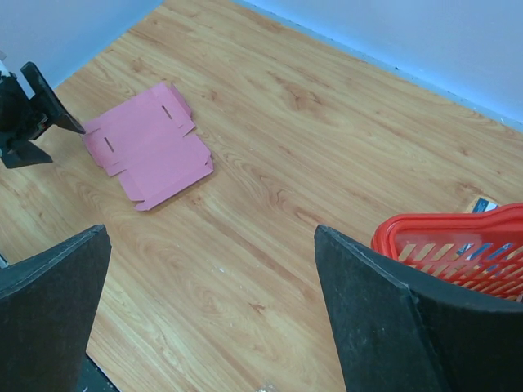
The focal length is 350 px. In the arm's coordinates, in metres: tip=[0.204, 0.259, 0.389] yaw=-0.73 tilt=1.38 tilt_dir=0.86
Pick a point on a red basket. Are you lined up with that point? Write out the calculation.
Red basket: at (491, 251)
Spot straight below the gripper: (237, 339)
Offset right in the picture ≈ 0.241 m
Offset up in the picture ≈ 0.049 m
Picture right, in the arm's axes = (cos(yaw), sin(yaw)) = (cos(-0.73), sin(-0.73)) = (0.745, -0.667)
Picture up, in the arm's axes = (-sin(yaw), cos(yaw)) = (0.667, 0.745)
Move = offset right × picture right + offset up × picture up = 0.241 × (0.745, -0.667) + 0.049 × (0.667, 0.745) = (0.212, -0.124) m
Goal = tip + move = (0.204, 0.259) + (0.212, -0.124) = (0.416, 0.135) m
Length of the move = √(0.212² + (-0.124)²) = 0.246 m
Lined up (within 0.02 m)? 0.246 ≥ 0.02, so no
